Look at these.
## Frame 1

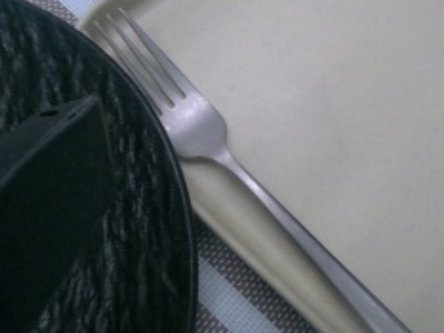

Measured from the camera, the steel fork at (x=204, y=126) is sixteen centimetres away.
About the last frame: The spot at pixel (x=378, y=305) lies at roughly fourteen centimetres from the camera.
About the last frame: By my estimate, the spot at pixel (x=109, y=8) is seventeen centimetres from the camera.
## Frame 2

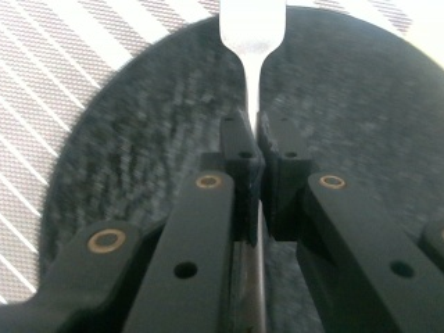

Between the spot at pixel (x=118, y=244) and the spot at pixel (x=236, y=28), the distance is eight centimetres.
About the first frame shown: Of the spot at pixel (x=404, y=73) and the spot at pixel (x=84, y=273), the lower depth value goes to the spot at pixel (x=84, y=273).
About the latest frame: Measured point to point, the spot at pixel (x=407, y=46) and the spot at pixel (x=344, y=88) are three centimetres apart.
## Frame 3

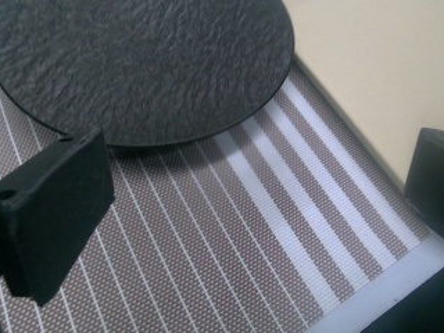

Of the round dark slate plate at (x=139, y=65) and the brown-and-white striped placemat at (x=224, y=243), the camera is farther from the round dark slate plate.
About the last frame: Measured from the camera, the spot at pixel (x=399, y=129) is twenty-one centimetres away.
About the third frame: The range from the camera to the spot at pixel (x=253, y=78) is twenty-one centimetres.
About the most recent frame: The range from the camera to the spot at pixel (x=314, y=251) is seventeen centimetres.
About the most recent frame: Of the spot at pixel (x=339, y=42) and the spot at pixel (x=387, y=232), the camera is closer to the spot at pixel (x=387, y=232).
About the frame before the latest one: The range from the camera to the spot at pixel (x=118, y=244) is six centimetres.
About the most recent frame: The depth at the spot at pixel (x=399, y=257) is eighteen centimetres.
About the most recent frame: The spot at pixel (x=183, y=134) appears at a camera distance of eighteen centimetres.
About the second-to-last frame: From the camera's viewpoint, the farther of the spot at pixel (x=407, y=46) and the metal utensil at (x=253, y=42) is the spot at pixel (x=407, y=46).
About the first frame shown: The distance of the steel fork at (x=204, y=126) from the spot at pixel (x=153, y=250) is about five centimetres.
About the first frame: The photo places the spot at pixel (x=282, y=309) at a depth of fifteen centimetres.
